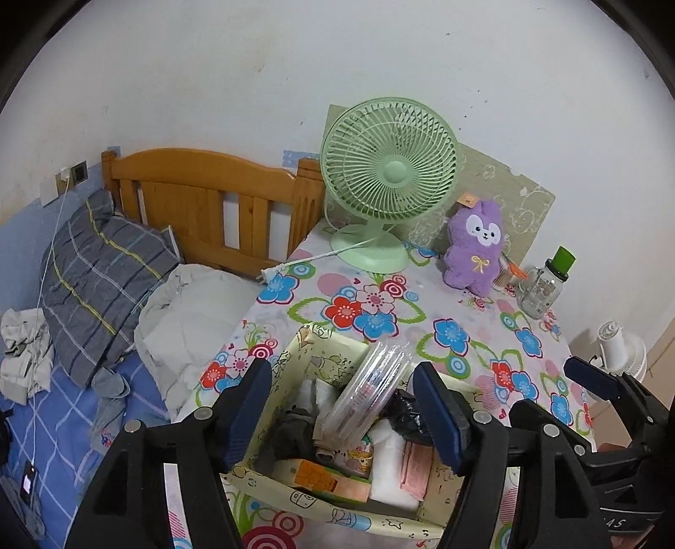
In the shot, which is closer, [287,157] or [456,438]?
[456,438]

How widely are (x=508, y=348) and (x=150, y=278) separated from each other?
0.905 meters

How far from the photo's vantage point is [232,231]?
73.5 centimetres

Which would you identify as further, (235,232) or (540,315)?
(235,232)

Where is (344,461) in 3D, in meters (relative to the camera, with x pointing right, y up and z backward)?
(0.003, -0.150, -0.200)

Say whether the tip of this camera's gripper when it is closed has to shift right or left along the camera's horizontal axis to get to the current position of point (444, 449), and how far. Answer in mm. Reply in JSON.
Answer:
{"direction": "right", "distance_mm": 36}

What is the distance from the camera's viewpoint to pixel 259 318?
366mm

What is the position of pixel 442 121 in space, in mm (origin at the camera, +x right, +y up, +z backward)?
(149, 252, -294)

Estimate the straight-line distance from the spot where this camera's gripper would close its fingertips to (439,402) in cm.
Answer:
5.8

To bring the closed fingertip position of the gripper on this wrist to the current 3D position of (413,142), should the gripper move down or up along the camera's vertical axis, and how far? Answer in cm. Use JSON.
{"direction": "up", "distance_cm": 25.0}

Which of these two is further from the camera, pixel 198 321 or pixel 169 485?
pixel 198 321

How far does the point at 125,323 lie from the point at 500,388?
876 millimetres

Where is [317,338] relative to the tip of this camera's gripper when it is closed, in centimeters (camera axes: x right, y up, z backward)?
(-2.2, -0.8, -11.9)

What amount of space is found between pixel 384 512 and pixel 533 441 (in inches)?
7.42

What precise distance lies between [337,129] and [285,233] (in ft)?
1.370

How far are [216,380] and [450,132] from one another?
465 mm

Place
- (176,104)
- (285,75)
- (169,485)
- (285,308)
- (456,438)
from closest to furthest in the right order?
(456,438) < (169,485) < (285,308) < (285,75) < (176,104)

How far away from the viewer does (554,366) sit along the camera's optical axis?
1.328 ft

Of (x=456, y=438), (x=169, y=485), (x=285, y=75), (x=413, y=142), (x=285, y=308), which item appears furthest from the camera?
(x=285, y=75)

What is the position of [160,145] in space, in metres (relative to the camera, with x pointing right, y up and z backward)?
(-0.590, 0.489, -0.591)

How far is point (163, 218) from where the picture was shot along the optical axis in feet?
2.409

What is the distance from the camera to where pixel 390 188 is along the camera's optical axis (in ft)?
1.177

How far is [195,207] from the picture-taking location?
2.247 ft

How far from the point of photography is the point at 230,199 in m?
0.665

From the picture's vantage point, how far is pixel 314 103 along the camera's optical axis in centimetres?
47.5

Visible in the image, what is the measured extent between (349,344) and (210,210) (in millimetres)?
668

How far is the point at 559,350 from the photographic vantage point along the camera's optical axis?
448mm
